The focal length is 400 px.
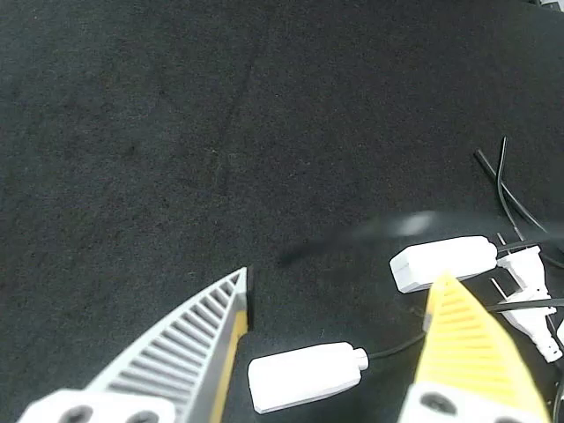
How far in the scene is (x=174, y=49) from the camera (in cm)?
28.1

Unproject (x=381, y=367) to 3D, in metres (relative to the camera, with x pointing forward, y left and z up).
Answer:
(0.207, -0.056, -0.083)

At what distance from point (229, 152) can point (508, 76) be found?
0.22 metres

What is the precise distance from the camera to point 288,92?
0.28m

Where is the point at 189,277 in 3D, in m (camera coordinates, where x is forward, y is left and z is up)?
(0.217, 0.045, -0.038)

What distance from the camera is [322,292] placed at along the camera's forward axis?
0.22m

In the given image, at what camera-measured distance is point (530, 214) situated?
0.830ft

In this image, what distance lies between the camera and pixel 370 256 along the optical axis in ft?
0.76

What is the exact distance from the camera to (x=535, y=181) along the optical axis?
0.27 m

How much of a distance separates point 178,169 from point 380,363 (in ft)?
0.51

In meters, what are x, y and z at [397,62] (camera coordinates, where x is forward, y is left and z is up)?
(0.296, -0.092, 0.106)

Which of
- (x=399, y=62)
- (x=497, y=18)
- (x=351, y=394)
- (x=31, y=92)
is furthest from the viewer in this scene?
(x=497, y=18)

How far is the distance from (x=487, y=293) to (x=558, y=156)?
12.2cm

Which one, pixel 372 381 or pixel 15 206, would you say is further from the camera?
pixel 15 206

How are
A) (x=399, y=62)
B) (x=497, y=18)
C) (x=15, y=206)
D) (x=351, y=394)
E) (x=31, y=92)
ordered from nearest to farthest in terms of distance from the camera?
(x=351, y=394)
(x=15, y=206)
(x=31, y=92)
(x=399, y=62)
(x=497, y=18)

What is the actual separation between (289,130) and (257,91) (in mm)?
38

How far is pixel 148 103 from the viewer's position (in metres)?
0.26

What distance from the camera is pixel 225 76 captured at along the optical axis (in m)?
0.28

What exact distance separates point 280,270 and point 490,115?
0.623 feet

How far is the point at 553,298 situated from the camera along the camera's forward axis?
0.765 ft

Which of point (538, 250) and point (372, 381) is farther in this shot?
point (538, 250)

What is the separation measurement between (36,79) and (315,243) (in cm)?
20.7

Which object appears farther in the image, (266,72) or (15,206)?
(266,72)
